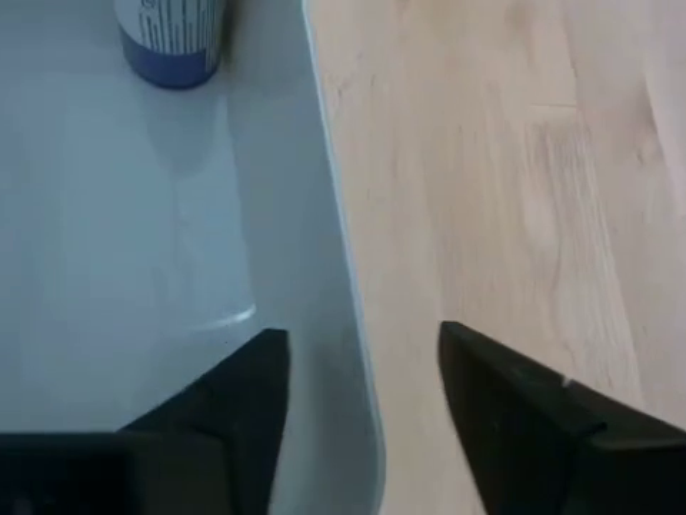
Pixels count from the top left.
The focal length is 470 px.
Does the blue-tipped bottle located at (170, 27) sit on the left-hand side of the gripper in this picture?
yes
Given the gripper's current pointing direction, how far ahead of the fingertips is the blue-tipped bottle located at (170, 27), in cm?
6.0 centimetres
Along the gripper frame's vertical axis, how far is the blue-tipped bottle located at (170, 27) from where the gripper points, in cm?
7.2 centimetres up
